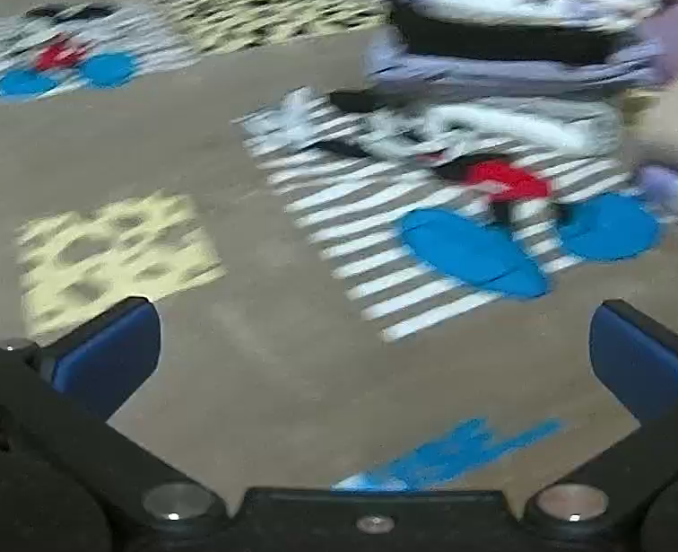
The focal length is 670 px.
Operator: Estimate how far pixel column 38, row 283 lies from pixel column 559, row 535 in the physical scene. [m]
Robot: That's roughly 0.46 meters.
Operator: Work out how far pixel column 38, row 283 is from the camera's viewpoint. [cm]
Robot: Roughly 45 centimeters from the viewpoint.
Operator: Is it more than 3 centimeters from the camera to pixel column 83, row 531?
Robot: yes
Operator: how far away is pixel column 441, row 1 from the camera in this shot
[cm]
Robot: About 56 centimeters from the camera.
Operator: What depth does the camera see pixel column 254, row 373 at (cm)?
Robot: Maybe 40 centimeters.
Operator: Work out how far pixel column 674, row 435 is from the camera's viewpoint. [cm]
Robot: Its depth is about 7 centimeters.
